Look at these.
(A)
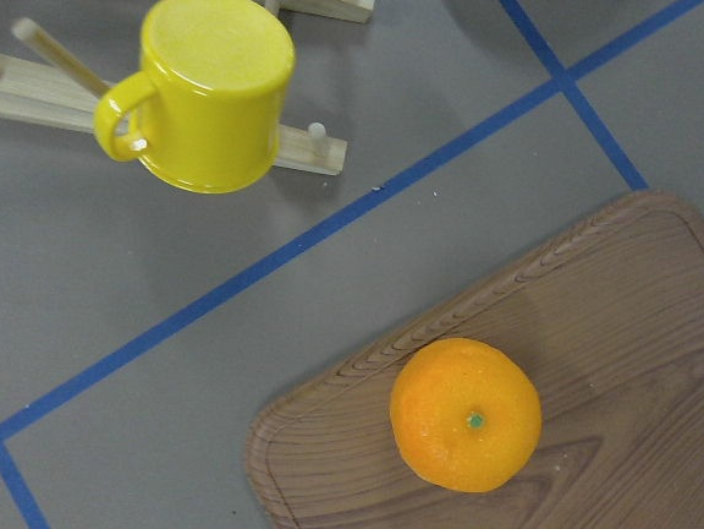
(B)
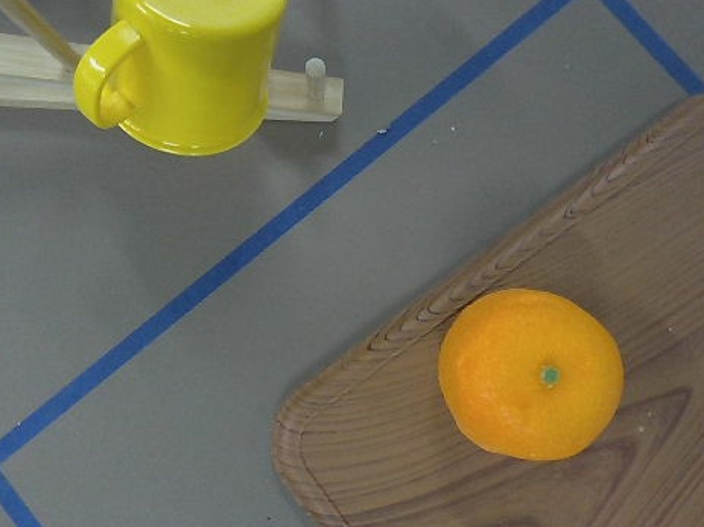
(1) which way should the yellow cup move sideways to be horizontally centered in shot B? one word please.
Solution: Right
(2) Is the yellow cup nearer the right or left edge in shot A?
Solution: Left
